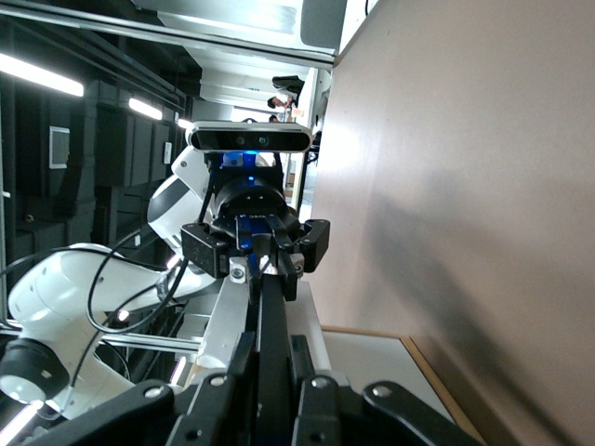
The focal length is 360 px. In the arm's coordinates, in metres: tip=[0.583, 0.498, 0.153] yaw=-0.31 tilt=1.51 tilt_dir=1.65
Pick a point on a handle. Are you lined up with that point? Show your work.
Handle: pixel (271, 311)
Where the gripper would land, going straight down: (582, 383)
Gap right in the image ≈ 0.012 m (measured in the arm's xy plane; from this camera angle, the point appears left of the landing spot)
Gap up in the image ≈ 0.015 m
Image right, in the arm's axes = (cos(yaw), sin(yaw)) = (cos(-0.31), sin(-0.31)) = (0.952, -0.305)
Image up, in the arm's axes = (-sin(yaw), cos(yaw)) = (0.305, 0.952)
Move = gap right · image right + gap up · image up = 0.012 · (0.952, -0.305) + 0.015 · (0.305, 0.952) = (0.016, 0.011) m
Goal = tip + move = (0.583, 0.498) + (0.016, 0.011) = (0.599, 0.509) m
Distance to move = √(0.016² + 0.011²) = 0.019 m
Lined up (within 0.02 m)? 0.019 < 0.02, so yes
